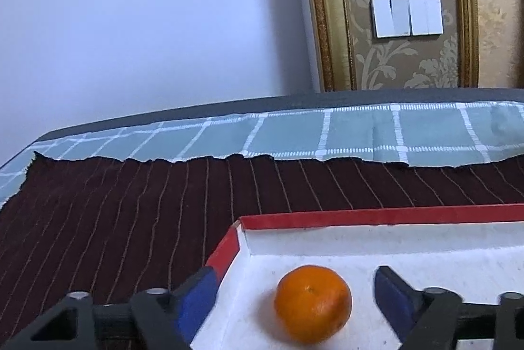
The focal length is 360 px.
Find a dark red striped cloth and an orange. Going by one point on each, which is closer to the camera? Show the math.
Dark red striped cloth: at (108, 228), depth ≈ 30.9 cm
Orange: at (311, 301), depth ≈ 17.6 cm
Compare the depths: 17.6 < 30.9
Closer to the camera: orange
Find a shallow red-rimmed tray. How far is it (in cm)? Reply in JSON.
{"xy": [478, 252], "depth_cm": 22.3}
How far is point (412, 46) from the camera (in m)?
0.741
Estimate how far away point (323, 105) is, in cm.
51.5
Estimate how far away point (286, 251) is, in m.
0.246
